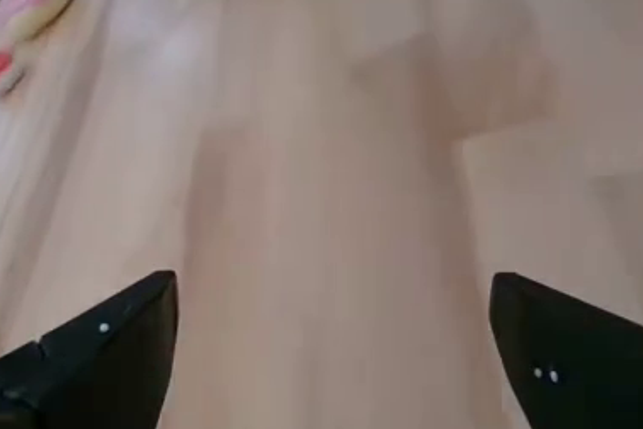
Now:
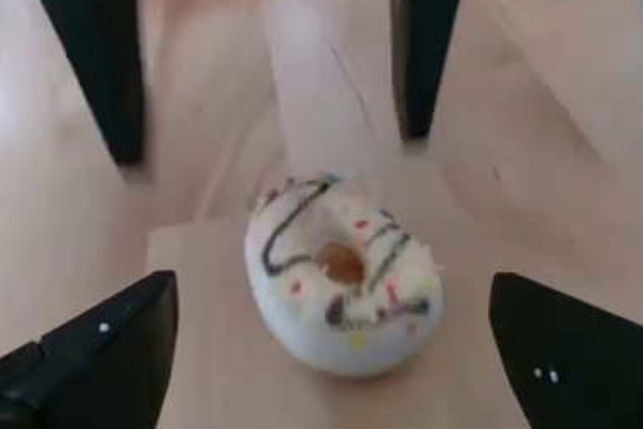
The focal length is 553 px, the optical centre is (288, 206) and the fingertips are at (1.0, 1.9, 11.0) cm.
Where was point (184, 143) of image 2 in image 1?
[465, 65]
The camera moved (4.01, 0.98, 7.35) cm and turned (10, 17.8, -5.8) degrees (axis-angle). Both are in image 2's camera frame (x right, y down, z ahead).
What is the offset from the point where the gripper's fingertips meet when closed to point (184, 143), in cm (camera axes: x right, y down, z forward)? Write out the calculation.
Same point in image 1: (465, 65)
Lens distortion: small
Corrected for the turn = (465, 65) rotated by (-10, -17.8, 5.8) degrees = (293, 178)
Parallax in x = 293 − 184 = 109 px
Pixels from centre = 293 − 288 = 5 px
Depth = (focal length × move right − pixels from centre × move ahead) ÷ parallax = (553 × 4.01 − 5 × 7.35) ÷ 109 = (2217.53 − 36.75) ÷ 109 = 2180.78 ÷ 109 = 20.0 cm
Right of the camera = (x − centre x) × depth ÷ focal length = (184 − 288) × 20.0 ÷ 553 = -3.8 cm
Down from the camera = (y − centre y) × depth ÷ focal length = (143 − 206) × 20.0 ÷ 553 = -2.3 cm
From the fingertips = (right, down, depth) − fingertips = (-3.8, -2.3, 20.0) − (1.0, 1.9, 11.0) = (-4.8, -4.2, 9.0) cm
Between the fingers? no
